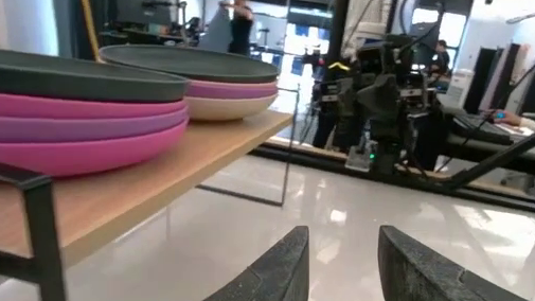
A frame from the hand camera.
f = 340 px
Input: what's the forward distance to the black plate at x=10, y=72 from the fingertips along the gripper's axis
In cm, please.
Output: roughly 5.5 cm
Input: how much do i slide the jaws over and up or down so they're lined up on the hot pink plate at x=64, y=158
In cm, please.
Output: left 13.6 cm, up 1.0 cm
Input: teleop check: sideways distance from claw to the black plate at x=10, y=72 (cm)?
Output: left 13.9 cm
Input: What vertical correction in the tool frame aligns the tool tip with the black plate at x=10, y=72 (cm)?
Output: up 5.2 cm
